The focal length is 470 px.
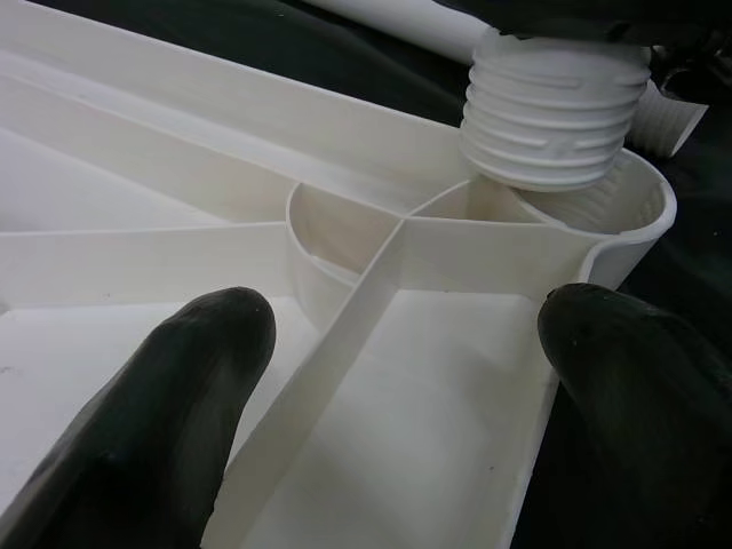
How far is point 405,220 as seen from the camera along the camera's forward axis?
0.143 meters

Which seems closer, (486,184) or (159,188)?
(486,184)

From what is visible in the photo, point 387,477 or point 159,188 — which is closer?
point 387,477

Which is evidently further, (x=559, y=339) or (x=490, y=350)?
(x=490, y=350)

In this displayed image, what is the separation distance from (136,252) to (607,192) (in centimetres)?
15.8

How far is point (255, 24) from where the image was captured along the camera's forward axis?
11.42 inches

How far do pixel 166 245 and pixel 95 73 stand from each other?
0.150 m

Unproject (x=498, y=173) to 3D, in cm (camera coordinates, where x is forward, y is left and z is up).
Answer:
(13.6, -3.7, 2.9)

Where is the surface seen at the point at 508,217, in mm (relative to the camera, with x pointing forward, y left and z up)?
(154, -45, 18)

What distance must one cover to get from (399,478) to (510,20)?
4.49 inches

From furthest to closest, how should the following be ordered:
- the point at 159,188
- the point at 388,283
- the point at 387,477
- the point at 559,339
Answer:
1. the point at 159,188
2. the point at 388,283
3. the point at 387,477
4. the point at 559,339

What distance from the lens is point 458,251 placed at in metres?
0.148

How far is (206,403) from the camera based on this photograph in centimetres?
6.7

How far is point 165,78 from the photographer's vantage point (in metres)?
0.218

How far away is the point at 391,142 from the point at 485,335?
0.087 meters

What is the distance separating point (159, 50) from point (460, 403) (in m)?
0.200

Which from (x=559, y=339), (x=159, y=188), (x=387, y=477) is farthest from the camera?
(x=159, y=188)

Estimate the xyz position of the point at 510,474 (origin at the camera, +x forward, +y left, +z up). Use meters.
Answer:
(0.107, -0.032, -0.046)

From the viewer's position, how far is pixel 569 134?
4.74 inches

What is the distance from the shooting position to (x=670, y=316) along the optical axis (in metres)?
0.074

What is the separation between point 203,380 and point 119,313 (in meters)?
0.112

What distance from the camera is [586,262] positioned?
12.9 cm

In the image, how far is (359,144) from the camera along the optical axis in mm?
194
